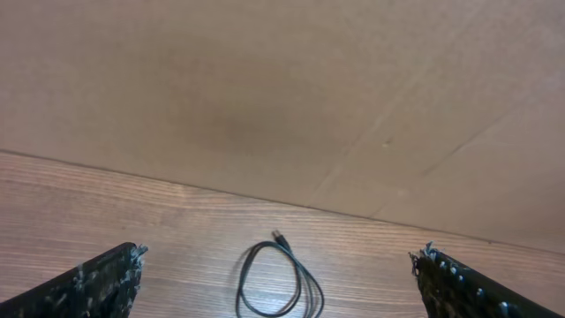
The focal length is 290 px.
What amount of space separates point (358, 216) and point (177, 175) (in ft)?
1.196

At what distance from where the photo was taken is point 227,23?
0.274 meters

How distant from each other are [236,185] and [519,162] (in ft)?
1.461

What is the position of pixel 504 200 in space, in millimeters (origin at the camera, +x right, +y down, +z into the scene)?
(393, 74, 506)

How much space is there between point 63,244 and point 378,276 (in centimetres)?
53.1

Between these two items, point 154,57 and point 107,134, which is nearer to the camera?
point 154,57

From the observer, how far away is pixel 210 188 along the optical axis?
54.0 cm

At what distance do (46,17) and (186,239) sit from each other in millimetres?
350

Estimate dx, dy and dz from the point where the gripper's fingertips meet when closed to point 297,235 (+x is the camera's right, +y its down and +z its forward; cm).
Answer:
(2.8, 10.8, 44.2)

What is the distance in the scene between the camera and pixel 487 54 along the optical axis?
279 millimetres

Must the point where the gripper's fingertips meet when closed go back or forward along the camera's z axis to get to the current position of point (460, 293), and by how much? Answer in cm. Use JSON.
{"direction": "back", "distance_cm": 2.1}

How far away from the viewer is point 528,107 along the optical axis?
329 mm

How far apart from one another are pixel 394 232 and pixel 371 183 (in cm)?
17.4

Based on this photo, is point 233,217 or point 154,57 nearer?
point 154,57

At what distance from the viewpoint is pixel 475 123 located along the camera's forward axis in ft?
1.170

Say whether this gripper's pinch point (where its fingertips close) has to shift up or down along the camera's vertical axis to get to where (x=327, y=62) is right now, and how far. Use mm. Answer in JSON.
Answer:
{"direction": "up", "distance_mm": 136}

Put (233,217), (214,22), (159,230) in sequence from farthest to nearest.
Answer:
(233,217), (159,230), (214,22)

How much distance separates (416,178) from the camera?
46.9 cm

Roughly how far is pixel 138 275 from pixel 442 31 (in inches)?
11.92

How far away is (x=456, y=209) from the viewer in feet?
1.780

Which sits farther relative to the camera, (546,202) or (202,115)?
(546,202)

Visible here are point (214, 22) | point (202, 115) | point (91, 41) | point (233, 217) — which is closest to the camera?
point (214, 22)

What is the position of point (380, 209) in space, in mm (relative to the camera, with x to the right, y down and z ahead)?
(190, 99, 565)

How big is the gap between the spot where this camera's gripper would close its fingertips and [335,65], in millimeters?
253

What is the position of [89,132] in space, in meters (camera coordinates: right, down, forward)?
(-0.294, -0.040, 0.432)

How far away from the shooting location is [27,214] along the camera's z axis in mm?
443

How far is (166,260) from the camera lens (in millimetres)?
459
